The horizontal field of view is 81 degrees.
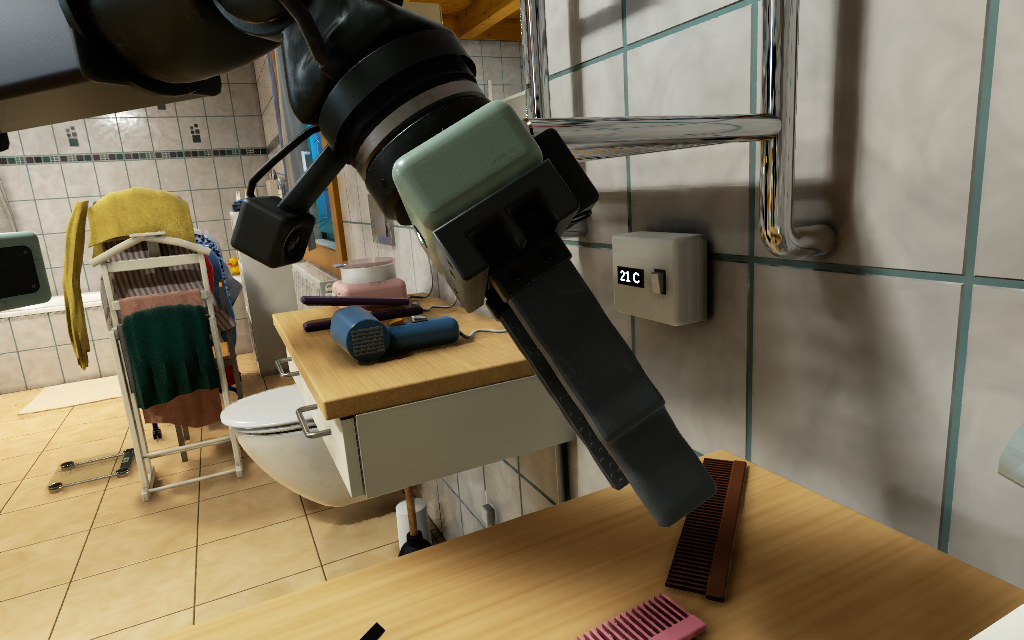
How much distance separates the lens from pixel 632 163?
2.543 ft

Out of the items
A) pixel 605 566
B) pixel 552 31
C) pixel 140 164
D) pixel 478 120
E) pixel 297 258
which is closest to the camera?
pixel 478 120

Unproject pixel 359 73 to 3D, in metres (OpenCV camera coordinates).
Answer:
(-0.056, -0.091, 0.221)

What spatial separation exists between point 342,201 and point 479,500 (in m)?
1.497

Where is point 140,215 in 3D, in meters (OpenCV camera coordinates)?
(-1.427, -0.401, 2.310)

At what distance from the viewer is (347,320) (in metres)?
1.001

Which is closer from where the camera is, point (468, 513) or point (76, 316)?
point (468, 513)

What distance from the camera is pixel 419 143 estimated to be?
0.729 ft

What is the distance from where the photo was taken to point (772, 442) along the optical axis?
640 millimetres

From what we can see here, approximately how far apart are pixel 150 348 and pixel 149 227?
48.8cm

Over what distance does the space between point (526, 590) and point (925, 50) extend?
477 millimetres

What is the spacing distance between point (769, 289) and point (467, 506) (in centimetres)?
121.6

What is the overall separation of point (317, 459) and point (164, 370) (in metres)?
0.817

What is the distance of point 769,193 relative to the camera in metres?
0.506

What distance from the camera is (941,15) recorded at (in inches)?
17.15

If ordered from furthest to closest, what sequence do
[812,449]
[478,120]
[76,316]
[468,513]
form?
1. [76,316]
2. [468,513]
3. [812,449]
4. [478,120]

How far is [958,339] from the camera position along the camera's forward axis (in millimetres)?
461

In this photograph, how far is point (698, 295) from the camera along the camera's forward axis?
2.235ft

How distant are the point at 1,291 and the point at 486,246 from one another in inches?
30.28

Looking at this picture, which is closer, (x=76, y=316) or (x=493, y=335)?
(x=493, y=335)

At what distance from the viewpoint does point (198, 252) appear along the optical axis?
2.390 metres

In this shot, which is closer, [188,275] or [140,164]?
[188,275]

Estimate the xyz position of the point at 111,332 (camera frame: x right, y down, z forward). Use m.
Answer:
(-1.452, 0.045, 2.180)
